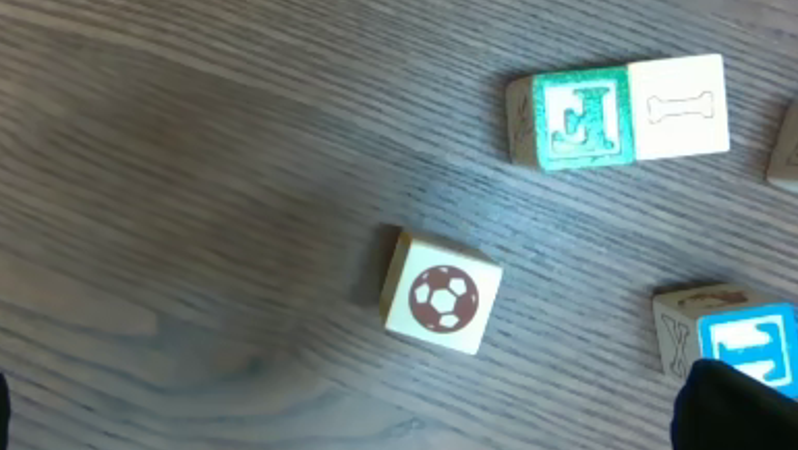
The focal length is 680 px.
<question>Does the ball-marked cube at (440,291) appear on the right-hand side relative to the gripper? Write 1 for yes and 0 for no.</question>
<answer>1</answer>
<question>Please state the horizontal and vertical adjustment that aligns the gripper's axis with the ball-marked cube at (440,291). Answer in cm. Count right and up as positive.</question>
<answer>(4.0, -5.7)</answer>
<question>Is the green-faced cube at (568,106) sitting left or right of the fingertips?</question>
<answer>right</answer>
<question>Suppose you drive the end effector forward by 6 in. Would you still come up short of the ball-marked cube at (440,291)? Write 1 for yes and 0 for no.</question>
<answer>0</answer>
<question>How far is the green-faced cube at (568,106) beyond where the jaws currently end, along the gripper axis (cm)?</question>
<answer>12.4</answer>
